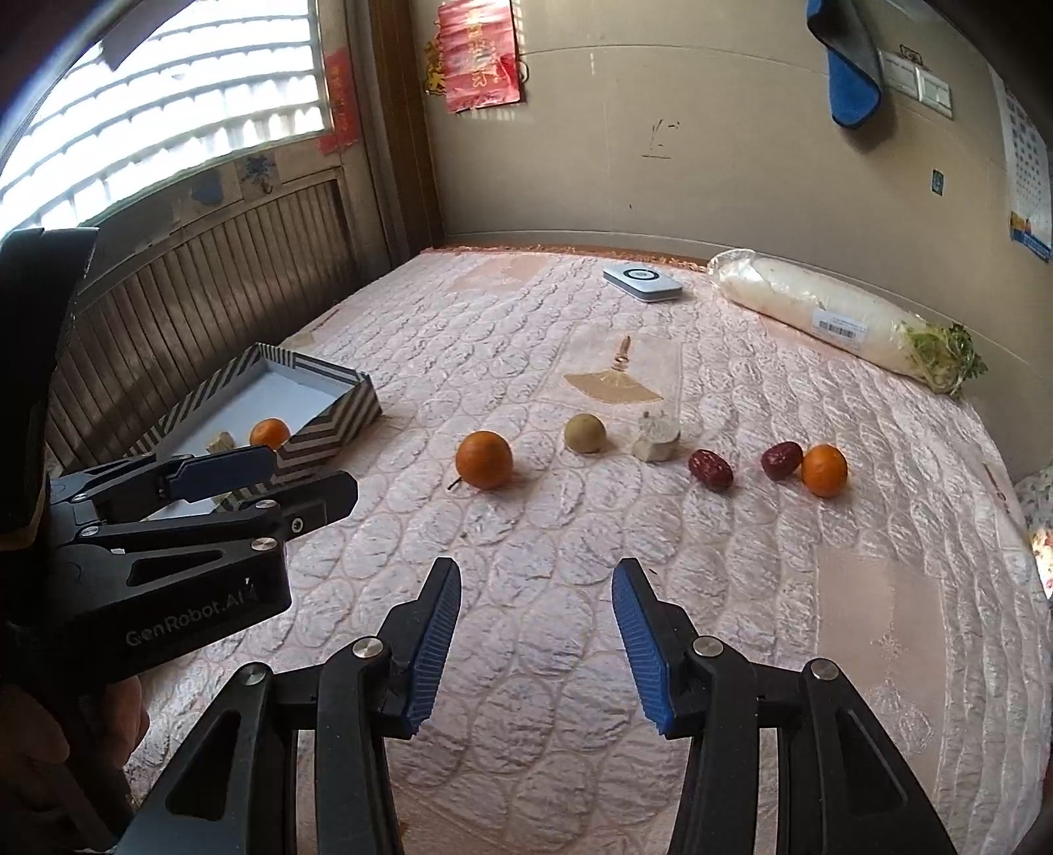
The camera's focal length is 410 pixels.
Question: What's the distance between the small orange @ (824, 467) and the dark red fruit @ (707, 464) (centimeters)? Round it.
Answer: About 7 cm.

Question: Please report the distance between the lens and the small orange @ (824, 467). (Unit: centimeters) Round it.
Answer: About 19 cm.

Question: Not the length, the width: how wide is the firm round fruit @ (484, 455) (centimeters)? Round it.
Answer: About 3 cm.

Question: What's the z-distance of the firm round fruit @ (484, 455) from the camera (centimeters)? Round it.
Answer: About 22 cm.

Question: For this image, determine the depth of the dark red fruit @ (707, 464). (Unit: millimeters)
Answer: About 213 mm.

